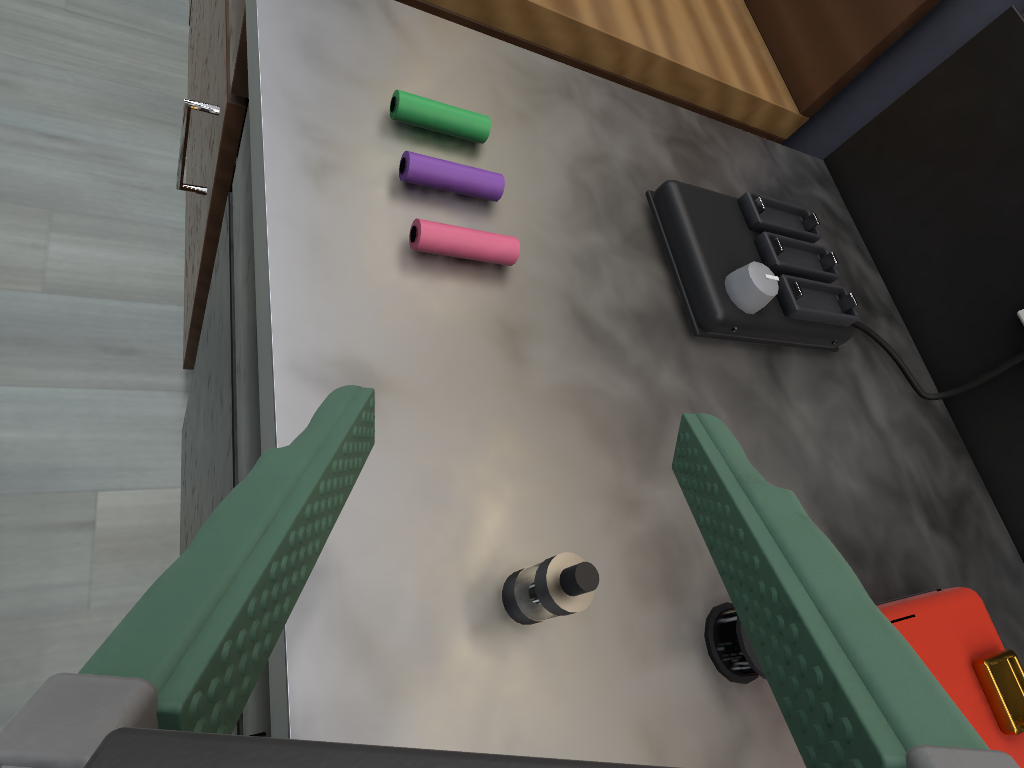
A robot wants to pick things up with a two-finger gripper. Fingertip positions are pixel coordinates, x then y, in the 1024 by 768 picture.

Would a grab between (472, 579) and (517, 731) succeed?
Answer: No

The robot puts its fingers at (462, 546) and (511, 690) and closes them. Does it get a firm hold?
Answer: No

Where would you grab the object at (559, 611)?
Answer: [[529, 538], [562, 644]]

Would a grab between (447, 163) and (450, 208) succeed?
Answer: Yes

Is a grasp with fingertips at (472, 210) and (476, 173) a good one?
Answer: Yes

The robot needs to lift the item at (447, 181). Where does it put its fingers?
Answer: [[441, 216], [455, 158]]

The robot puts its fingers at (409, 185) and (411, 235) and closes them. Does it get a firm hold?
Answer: No

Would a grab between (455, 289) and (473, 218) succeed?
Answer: Yes

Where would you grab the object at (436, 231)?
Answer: [[395, 228], [521, 272]]

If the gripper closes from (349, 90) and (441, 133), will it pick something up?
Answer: No

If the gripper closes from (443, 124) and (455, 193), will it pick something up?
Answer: No

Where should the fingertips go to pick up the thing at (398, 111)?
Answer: [[374, 102], [494, 140]]

